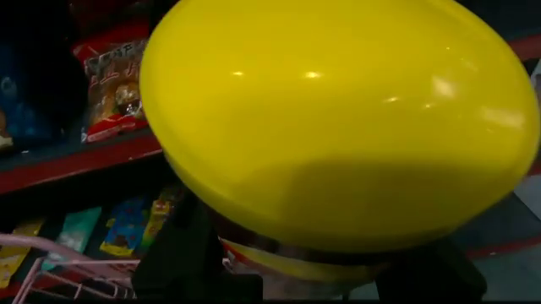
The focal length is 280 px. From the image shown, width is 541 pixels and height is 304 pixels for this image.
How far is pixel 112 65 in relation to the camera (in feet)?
1.867

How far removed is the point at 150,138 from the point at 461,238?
1.144 m

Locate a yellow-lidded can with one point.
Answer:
[339,118]

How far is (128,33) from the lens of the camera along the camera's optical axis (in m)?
0.598

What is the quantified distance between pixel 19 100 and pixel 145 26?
30.0cm

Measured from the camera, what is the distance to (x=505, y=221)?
3.533 ft

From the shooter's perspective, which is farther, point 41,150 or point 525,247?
point 525,247

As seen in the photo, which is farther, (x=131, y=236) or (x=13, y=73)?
(x=131, y=236)

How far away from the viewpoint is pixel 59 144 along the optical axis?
57.9cm

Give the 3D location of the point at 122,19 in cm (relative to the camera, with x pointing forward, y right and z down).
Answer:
(62.0, -34.2, -31.4)

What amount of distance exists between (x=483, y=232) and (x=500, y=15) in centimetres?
86.9

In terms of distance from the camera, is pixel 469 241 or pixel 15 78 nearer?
pixel 15 78

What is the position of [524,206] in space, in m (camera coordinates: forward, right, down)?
(1.108, 1.010, 0.198)

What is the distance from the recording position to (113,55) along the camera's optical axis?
577mm

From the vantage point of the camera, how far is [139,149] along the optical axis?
535mm

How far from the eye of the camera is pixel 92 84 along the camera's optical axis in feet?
1.876

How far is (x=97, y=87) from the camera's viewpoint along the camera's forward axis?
56.4 centimetres

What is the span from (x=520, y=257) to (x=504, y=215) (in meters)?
0.178
